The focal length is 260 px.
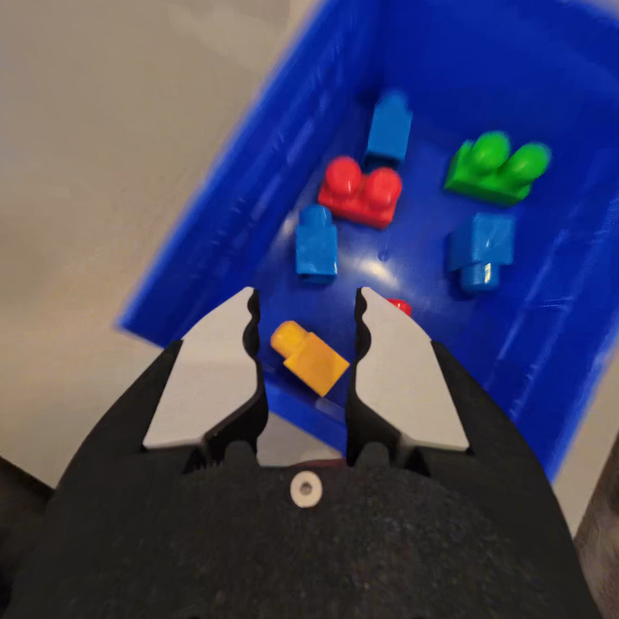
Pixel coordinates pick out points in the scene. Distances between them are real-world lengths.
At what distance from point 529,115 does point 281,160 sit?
0.19 m

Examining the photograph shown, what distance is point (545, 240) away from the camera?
195 millimetres

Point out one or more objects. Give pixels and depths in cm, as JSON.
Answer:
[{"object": "blue bin", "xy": [214, 214], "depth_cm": 14.2}, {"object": "red two-stud block", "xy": [360, 195], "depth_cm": 21.2}, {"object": "blue one-stud block", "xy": [315, 246], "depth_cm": 19.7}, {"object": "green two-stud block", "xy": [496, 170], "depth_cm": 21.8}, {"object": "yellow block", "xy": [310, 358], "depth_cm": 19.1}]

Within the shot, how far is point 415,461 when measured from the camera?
0.203 feet

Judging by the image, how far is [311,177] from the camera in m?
0.23

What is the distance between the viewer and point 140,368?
0.22 meters

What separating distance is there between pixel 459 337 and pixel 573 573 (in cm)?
20.2

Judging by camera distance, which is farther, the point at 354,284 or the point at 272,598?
the point at 354,284

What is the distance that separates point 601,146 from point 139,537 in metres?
0.33

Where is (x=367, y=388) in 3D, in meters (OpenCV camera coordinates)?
(0.017, 0.022, 0.074)

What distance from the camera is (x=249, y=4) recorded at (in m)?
0.25

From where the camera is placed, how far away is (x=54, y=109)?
9.31 inches

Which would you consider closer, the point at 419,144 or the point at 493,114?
the point at 493,114

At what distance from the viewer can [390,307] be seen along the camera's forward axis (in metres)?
0.11

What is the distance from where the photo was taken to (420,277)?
0.23 m

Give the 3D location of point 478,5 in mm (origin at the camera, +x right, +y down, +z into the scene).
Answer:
(106, -190, 162)

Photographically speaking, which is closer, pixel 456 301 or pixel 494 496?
pixel 494 496

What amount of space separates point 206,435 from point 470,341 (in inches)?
8.42
